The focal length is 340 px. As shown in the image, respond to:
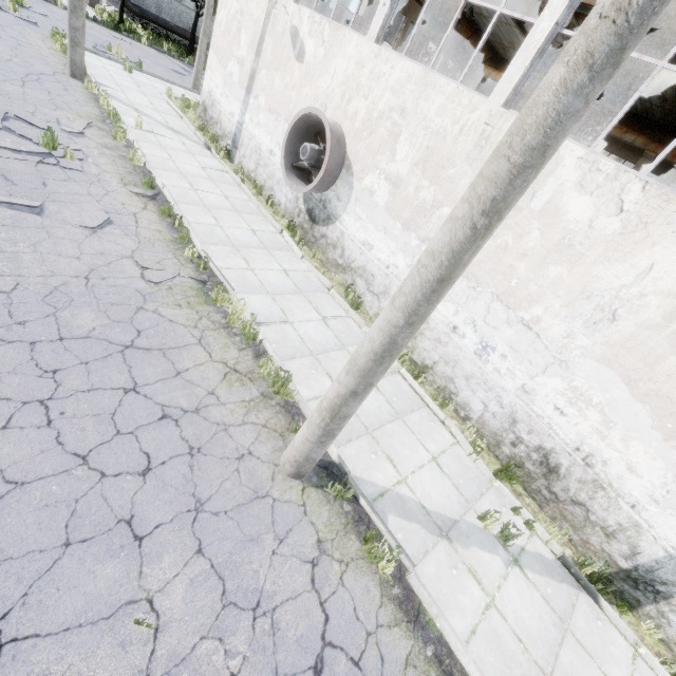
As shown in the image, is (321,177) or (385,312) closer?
(385,312)

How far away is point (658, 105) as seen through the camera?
16.0 m

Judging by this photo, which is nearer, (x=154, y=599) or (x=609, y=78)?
(x=609, y=78)

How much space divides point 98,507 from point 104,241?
17.7 feet

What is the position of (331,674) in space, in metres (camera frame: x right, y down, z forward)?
(-0.07, 3.53, 3.54)

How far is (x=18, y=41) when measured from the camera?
42.2ft

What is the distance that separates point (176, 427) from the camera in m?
4.73

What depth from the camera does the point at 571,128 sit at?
2314mm

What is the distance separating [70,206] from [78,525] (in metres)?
6.66

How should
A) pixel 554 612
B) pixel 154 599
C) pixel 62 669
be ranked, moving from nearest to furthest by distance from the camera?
1. pixel 62 669
2. pixel 154 599
3. pixel 554 612

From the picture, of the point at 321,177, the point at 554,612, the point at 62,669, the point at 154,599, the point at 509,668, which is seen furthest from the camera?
the point at 321,177

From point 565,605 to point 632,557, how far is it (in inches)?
63.1

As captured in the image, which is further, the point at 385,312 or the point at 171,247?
the point at 171,247

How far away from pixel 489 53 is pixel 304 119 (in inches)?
796

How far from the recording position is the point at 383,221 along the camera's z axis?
8.80 m

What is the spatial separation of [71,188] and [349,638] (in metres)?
9.93

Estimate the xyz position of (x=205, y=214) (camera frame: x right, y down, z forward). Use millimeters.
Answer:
(-3744, -3476, 9547)

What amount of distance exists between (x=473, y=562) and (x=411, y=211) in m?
7.19

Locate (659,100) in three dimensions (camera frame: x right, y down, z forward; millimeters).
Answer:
(14868, -10962, 15625)

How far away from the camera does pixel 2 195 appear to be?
6.50m

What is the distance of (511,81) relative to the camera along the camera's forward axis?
6.38 meters

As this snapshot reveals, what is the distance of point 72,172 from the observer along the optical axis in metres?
8.12

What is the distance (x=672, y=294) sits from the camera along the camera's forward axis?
5.18 m
